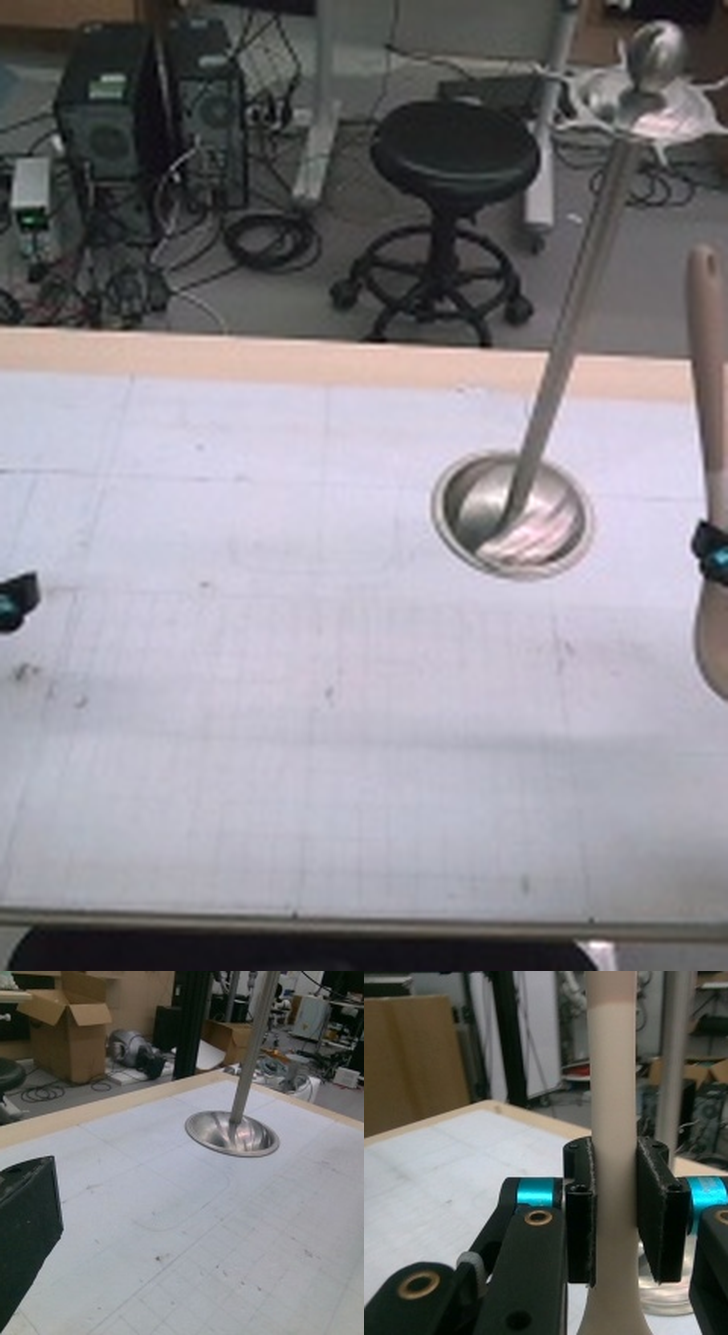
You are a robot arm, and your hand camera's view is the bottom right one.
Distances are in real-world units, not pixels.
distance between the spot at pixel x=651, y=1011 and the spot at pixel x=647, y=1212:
3.72 meters
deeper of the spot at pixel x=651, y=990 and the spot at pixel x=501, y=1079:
The spot at pixel x=651, y=990
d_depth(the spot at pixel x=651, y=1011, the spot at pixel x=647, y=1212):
3.23 meters
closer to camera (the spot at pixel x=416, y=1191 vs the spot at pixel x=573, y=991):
The spot at pixel x=416, y=1191
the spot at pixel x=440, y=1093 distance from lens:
2.13 meters
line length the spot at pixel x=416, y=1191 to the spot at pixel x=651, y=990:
3.47 meters
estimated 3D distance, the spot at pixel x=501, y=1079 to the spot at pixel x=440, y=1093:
0.43 meters
